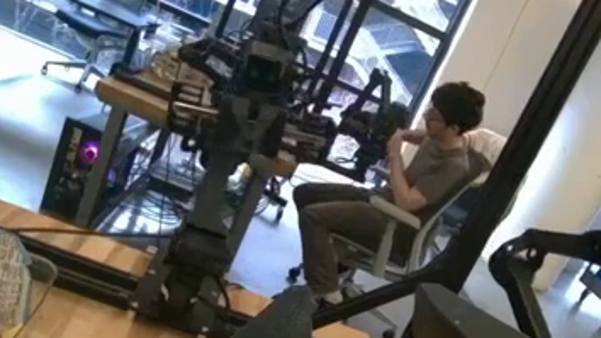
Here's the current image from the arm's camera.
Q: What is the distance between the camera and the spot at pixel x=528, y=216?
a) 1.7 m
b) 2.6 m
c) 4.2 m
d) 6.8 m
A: c) 4.2 m
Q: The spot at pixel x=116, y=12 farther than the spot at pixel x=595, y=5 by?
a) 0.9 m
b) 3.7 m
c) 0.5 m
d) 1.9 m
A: b) 3.7 m
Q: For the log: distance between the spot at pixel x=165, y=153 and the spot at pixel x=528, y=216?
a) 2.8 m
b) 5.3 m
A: a) 2.8 m
